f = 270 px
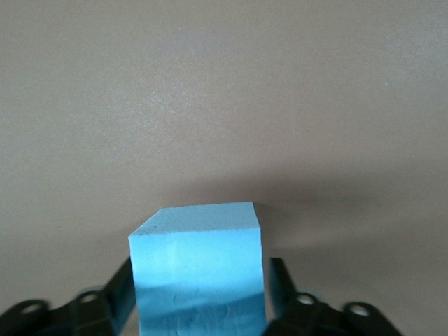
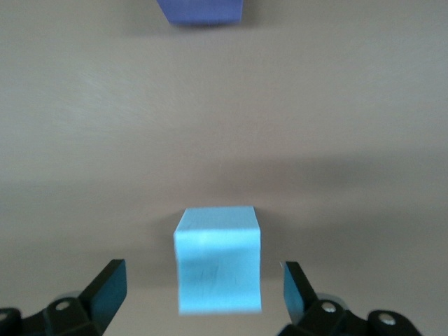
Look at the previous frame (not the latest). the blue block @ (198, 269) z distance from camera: 11.4 centimeters.
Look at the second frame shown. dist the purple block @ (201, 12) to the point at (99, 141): 13.5 centimeters.
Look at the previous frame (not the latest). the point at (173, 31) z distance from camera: 17.1 centimeters.
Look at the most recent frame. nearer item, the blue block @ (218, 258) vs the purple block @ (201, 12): The blue block.
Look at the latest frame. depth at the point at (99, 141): 23.6 centimeters.
